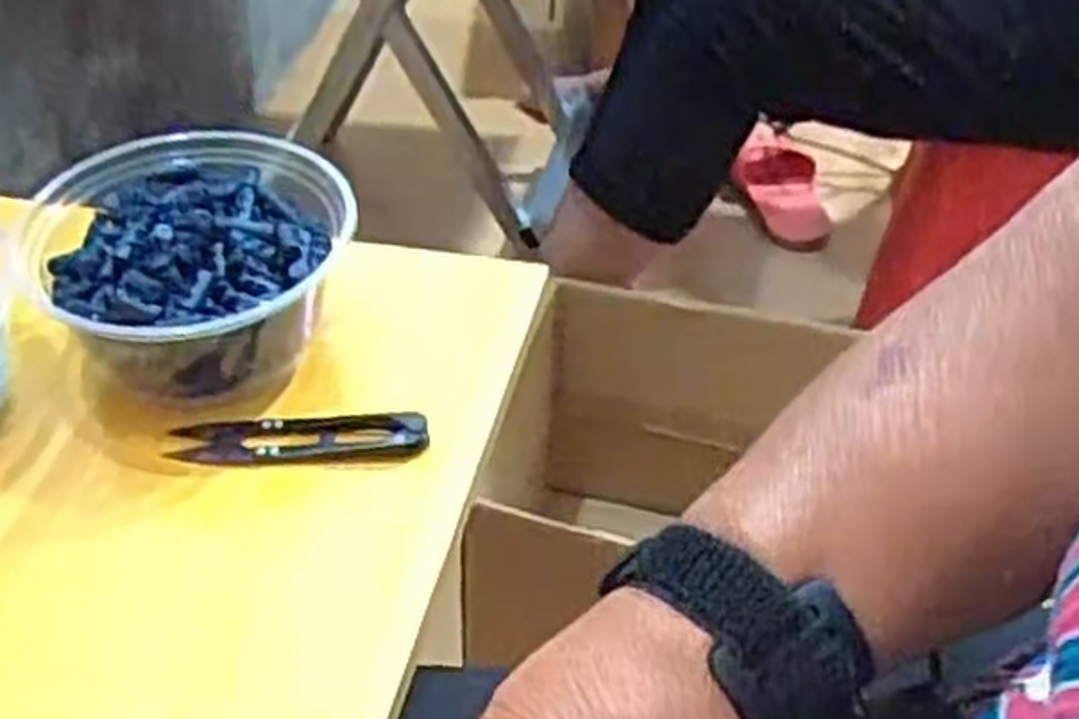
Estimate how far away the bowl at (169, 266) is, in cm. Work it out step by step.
Edge pixels: (24, 235), (354, 235)
True span ≈ 13.6 cm
Span in the image = 354 - 24 = 330 px
Focal length ≈ 1230 px
Distance = focal length × true span / span in the image = 1230 × 13.6 / 330 = 50.7 cm
